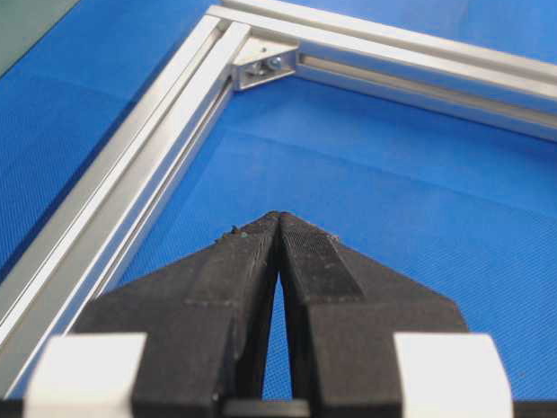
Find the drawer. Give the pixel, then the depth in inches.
Drawer not visible.
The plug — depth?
No plug in view.
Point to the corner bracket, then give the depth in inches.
264,67, 13.1 inches
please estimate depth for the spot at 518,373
~9.2 inches.
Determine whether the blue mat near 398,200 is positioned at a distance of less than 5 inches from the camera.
No.
